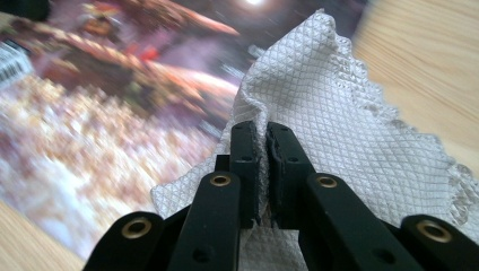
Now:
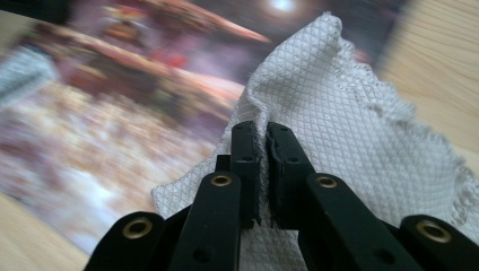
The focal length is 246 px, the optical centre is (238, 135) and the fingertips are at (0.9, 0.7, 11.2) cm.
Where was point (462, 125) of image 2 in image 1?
[427, 112]
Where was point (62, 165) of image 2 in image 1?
[35, 154]
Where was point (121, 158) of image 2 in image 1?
[93, 147]
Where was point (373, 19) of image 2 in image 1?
[341, 11]
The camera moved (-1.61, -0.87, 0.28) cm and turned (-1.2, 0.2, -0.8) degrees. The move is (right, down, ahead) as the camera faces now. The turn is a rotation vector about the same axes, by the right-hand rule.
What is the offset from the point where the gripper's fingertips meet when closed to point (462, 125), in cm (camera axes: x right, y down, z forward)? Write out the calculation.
Same point in image 1: (427, 112)
Lens distortion: small
Without the rotation = (427, 112) rotated by (1.2, -0.2, 0.8) degrees = (426, 109)
Shift in x = 426 - 462 = -36 px
Pixels from centre = 426 - 238 = 188 px
Depth = (focal length · move right - pixels from centre · move ahead) / shift = (246 · (-1.61) - 188 · 0.28) / (-36) = (-396.06 - 52.64) / (-36) = -448.7 / (-36) = 12.5 cm
Right of the camera = (x - centre x) · depth / focal length = (462 - 238) · 12.5 / 246 = 11.4 cm
Down from the camera = (y - centre y) · depth / focal length = (125 - 135) · 12.5 / 246 = -0.5 cm
Offset = (right, down, depth) - fingertips = (11.4, -0.5, 12.5) - (0.9, 0.7, 11.2) = (10.5, -1.2, 1.3) cm
Would the fingertips close on that exact spot? no
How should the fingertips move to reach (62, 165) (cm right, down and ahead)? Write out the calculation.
Same point in image 1: (35, 154)
Lens distortion: small
Without the rotation = (35, 154) rotated by (1.2, -0.2, 0.8) degrees = (34, 146)
Shift in x = 34 - 62 = -28 px
Pixels from centre = 34 - 238 = -204 px
Depth = (focal length · move right - pixels from centre · move ahead) / shift = (246 · (-1.61) - (-204) · 0.28) / (-28) = (-396.06 - (-57.12)) / (-28) = -338.94 / (-28) = 12.1 cm
Right of the camera = (x - centre x) · depth / focal length = (62 - 238) · 12.1 / 246 = -8.7 cm
Down from the camera = (y - centre y) · depth / focal length = (165 - 135) · 12.1 / 246 = 1.5 cm
Offset = (right, down, depth) - fingertips = (-8.7, 1.5, 12.1) - (0.9, 0.7, 11.2) = (-9.6, 0.8, 0.9) cm
Would the fingertips close on that exact spot? no
